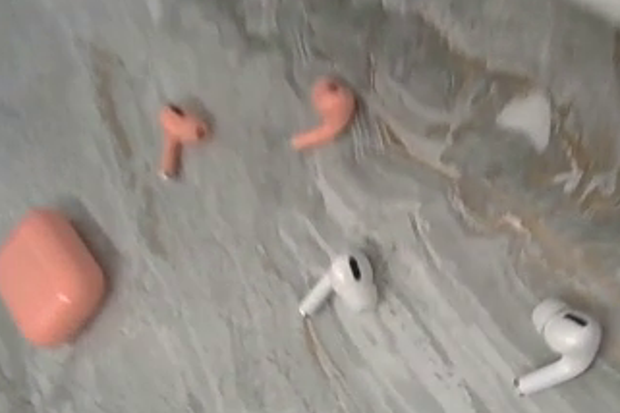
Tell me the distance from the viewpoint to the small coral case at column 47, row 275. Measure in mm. 319 mm
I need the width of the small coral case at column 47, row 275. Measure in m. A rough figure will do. 0.04 m
